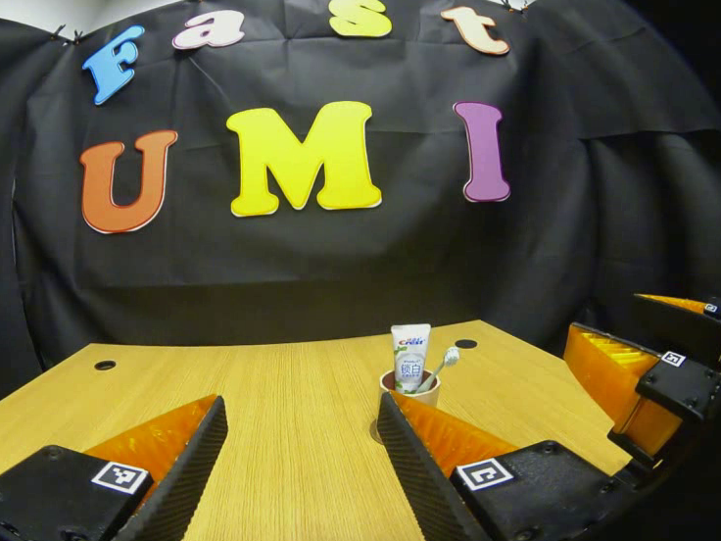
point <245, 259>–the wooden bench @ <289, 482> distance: 43.6 centimeters
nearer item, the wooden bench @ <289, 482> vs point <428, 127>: the wooden bench @ <289, 482>
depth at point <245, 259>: 54.8 centimeters
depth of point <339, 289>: 61.1 centimeters
